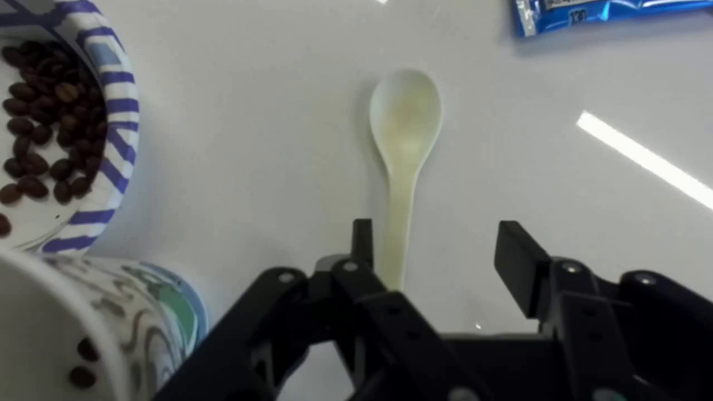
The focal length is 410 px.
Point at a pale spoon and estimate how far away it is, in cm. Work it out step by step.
Pixel: (401, 172)
Edges: (405, 70), (405, 255)
Size in pixels = 255 - 70 = 185 px
Actual size ~ 9.4 cm
Distance from the camera = focal length * actual size / size in pixels = 410 * 9.4 / 185 = 20.8 cm
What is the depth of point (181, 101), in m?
0.20
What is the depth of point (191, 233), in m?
0.20
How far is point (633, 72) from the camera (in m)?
0.22
